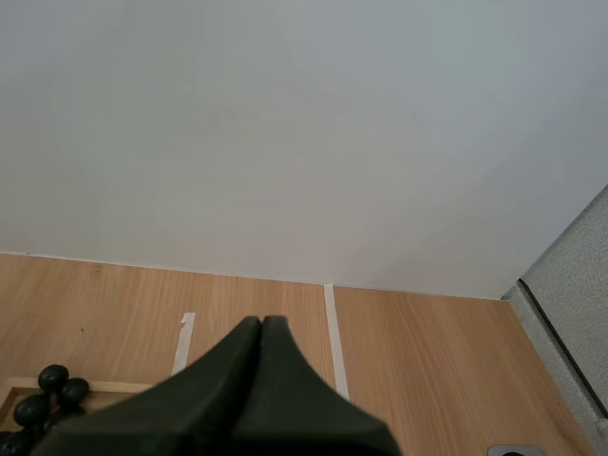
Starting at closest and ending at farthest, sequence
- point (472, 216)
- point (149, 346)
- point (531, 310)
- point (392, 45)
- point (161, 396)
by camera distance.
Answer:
point (161, 396)
point (392, 45)
point (149, 346)
point (472, 216)
point (531, 310)

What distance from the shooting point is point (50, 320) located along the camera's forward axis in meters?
0.36

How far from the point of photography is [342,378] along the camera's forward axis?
15.13 inches

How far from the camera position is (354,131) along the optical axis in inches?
13.06

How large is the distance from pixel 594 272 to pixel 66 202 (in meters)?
0.57

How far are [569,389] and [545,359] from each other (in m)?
0.04

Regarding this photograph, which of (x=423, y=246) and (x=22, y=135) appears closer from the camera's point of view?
(x=22, y=135)

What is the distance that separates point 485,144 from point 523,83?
0.06 m

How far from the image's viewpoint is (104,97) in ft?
0.97

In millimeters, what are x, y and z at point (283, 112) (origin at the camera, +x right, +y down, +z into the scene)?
(-19, -102, 315)

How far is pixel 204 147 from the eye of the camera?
333mm

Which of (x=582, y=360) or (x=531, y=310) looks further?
(x=531, y=310)

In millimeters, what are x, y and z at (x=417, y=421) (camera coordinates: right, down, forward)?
(112, 191, 368)

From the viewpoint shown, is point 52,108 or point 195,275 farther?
point 195,275

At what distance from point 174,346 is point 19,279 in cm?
18.4

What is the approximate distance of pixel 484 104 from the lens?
1.055 feet

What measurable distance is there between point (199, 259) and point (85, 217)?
12.5 centimetres

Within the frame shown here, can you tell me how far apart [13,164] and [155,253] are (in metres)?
0.15

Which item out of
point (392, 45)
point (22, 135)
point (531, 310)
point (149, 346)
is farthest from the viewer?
point (531, 310)

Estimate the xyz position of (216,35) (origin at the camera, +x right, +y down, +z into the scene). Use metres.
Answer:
(-0.067, -0.145, 0.270)

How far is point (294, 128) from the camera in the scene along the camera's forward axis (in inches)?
12.82

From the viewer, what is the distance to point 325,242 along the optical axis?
0.43 metres

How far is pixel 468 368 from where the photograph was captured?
428 millimetres
